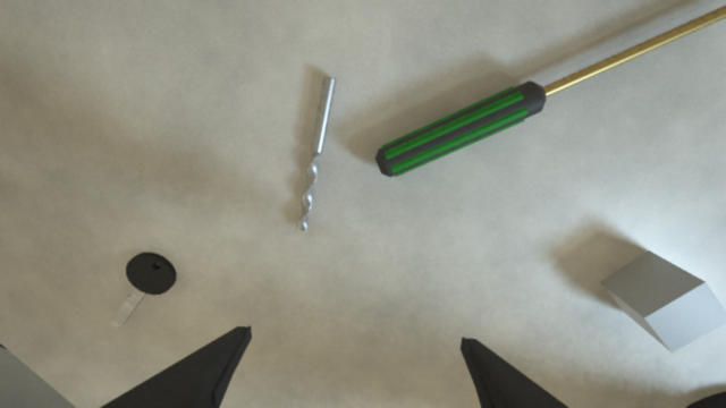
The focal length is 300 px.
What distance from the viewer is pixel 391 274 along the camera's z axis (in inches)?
6.74

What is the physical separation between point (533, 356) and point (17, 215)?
0.304 m

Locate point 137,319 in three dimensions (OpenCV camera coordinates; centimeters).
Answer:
(-13.5, 6.9, 18.3)

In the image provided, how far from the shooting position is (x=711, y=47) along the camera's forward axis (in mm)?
131

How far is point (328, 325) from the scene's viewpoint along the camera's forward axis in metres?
0.184

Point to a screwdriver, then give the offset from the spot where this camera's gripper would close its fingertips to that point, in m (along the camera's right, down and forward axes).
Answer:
(508,108), offset (0.063, -0.091, 0.009)

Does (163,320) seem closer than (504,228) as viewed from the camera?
No

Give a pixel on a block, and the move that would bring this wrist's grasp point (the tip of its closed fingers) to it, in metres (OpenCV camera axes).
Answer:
(665, 300), offset (0.144, -0.006, 0.025)

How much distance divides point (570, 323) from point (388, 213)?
13.1 centimetres

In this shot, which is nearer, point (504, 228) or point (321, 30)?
point (321, 30)

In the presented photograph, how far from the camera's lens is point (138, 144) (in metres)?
0.147

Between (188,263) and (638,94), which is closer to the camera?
(638,94)

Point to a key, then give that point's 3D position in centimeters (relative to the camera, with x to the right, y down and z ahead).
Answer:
(145,281), at (-12.1, 4.3, 17.0)

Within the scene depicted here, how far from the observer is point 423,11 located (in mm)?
127

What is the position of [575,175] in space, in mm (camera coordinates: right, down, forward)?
(105, -14, 151)

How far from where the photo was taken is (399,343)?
0.188 metres

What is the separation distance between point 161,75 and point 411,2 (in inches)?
4.47

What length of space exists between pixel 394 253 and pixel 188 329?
0.134 m

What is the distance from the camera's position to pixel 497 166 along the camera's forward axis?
5.88 inches

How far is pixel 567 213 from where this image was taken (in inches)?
6.20
